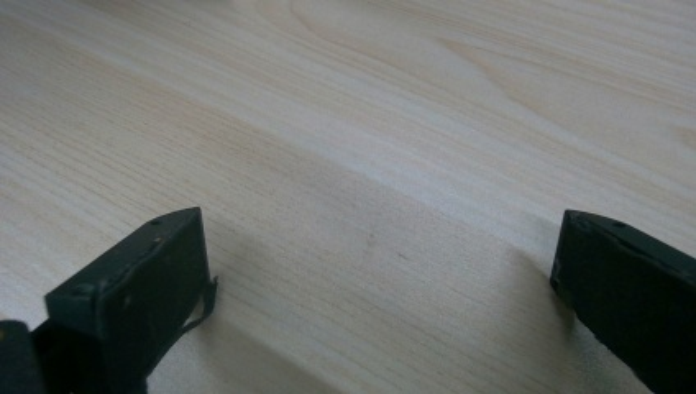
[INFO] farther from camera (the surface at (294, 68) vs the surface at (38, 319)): the surface at (294, 68)
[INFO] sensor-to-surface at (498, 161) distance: 0.115 m
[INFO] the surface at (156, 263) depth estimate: 0.064 m
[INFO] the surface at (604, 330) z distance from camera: 0.071 m
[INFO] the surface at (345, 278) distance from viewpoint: 0.098 m
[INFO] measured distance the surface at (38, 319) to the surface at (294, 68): 0.108 m
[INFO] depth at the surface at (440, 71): 0.133 m
